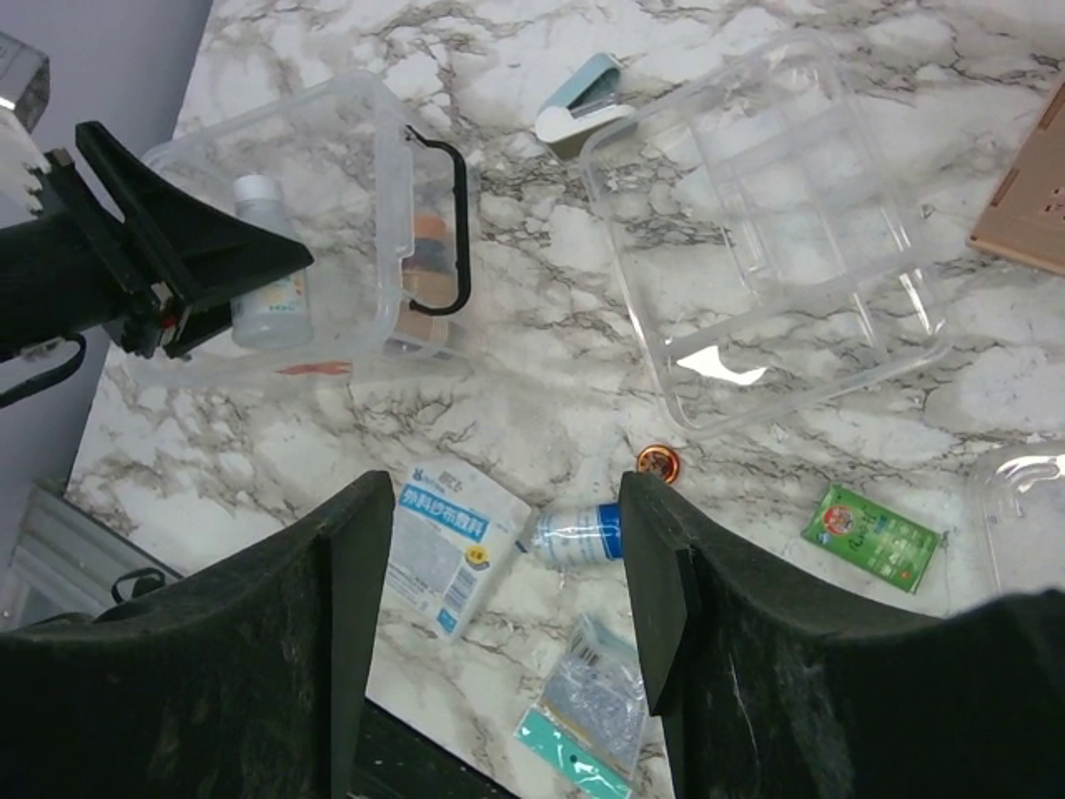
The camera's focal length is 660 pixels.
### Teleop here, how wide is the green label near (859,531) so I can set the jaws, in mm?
31 mm

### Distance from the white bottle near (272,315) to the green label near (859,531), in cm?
roughly 33.8 cm

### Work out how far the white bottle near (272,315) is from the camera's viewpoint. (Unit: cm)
36.9 cm from the camera.

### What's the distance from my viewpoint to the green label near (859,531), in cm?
Roughly 33.4 cm from the viewpoint.

